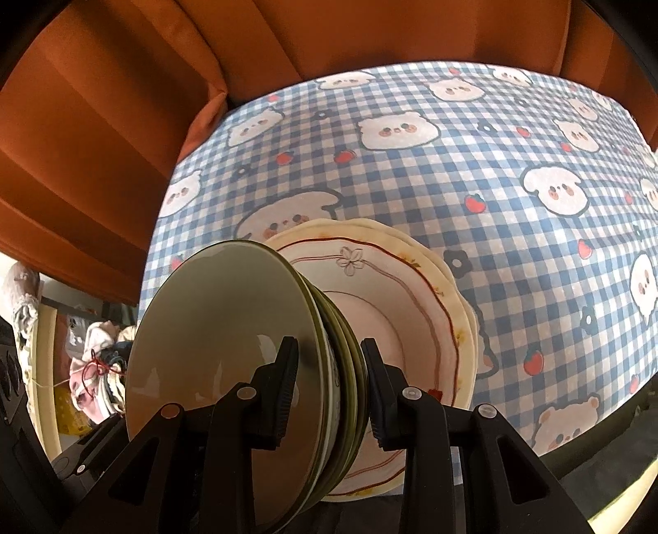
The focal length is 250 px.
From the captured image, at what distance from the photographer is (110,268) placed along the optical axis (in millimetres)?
661

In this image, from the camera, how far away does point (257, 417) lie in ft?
0.215

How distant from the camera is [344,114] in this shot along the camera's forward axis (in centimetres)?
30.2

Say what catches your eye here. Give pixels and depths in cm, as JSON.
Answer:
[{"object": "blue gingham tablecloth", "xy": [472, 185], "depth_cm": 22.0}]

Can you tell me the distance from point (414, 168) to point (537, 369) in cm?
23.4

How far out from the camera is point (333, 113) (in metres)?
0.309

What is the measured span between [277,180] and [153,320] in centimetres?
22.4

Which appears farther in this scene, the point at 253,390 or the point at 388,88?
the point at 388,88

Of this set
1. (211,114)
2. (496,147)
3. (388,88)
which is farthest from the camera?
(211,114)

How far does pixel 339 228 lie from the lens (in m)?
0.189

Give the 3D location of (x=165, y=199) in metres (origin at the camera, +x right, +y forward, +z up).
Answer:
(-0.272, 0.347, 0.140)

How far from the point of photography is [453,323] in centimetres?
14.7

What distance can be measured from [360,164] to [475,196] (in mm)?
130

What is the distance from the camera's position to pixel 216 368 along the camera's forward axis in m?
0.131

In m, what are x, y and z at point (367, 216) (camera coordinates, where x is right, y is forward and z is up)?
(0.039, 0.237, 0.063)

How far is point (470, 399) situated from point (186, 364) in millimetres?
174

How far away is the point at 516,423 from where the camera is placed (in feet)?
0.466

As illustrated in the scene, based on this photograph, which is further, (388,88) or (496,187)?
(388,88)
